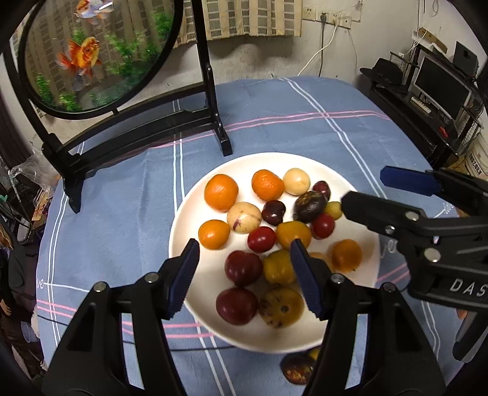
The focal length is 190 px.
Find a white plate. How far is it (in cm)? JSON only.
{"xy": [255, 336], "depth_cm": 14.8}
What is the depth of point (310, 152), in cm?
29.7
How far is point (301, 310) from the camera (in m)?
0.15
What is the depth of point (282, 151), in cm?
30.5
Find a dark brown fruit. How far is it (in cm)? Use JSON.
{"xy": [236, 304], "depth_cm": 14.8}
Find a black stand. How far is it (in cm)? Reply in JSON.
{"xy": [209, 120], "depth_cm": 32.9}
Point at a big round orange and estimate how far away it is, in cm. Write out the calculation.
Position in the image: (221, 191)
Edges: (213, 208), (229, 176)
Size in the image = √((229 - 213)² + (208 - 176)²) = 36 px
True size ≈ 4.3 cm
Depth = focal length · true size / size in the image = 190 · 4.3 / 36 = 22.7 cm
